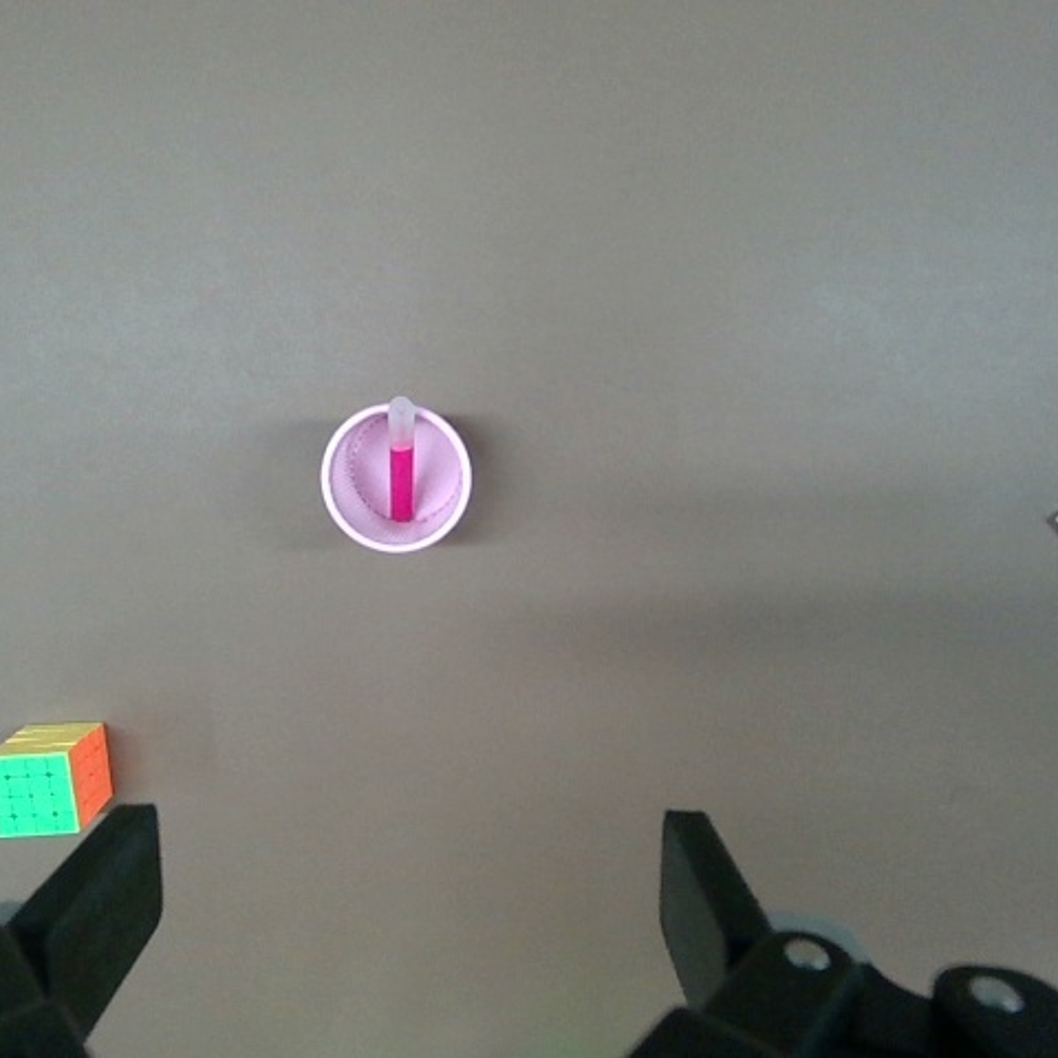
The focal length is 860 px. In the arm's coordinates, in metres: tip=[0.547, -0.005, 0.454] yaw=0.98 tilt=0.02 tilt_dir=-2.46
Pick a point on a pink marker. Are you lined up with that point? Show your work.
Pink marker: at (402, 463)
Going straight down, the gripper lands at: (465, 572)
Error right in the picture ~ -0.036 m
Error up in the picture ~ 0.079 m
Picture right, in the arm's axes = (cos(yaw), sin(yaw)) = (cos(0.98), sin(0.98)) = (0.557, 0.830)
Picture up, in the arm's axes = (-sin(yaw), cos(yaw)) = (-0.830, 0.557)
Move = error right * picture right + error up * picture up = -0.036 * (0.557, 0.830) + 0.079 * (-0.830, 0.557) = (-0.086, 0.014) m
New position = tip + move = (0.547, -0.005) + (-0.086, 0.014) = (0.461, 0.009) m
Length of the move = sqrt((-0.086)**2 + 0.014**2) = 0.087 m
Lined up (within 0.02 m)? 0.087 >= 0.02, so no
